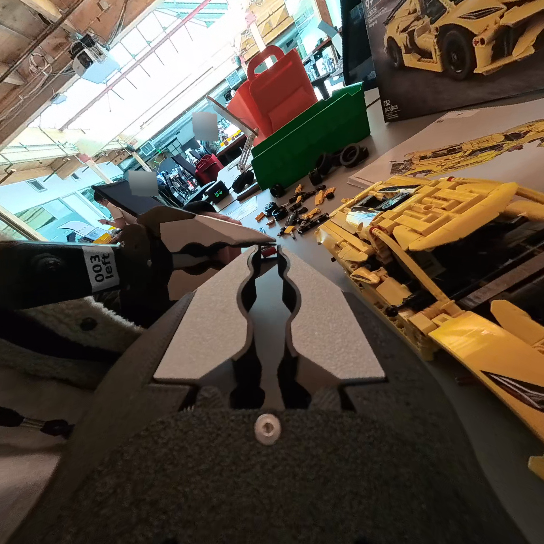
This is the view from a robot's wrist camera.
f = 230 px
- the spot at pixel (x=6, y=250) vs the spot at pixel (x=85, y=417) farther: the spot at pixel (x=6, y=250)
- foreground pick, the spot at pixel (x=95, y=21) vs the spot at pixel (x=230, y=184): the spot at pixel (x=230, y=184)
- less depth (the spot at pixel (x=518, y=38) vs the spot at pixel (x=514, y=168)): the spot at pixel (x=514, y=168)
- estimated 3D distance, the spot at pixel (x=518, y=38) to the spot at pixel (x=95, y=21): 572 cm
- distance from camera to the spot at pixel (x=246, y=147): 105 cm
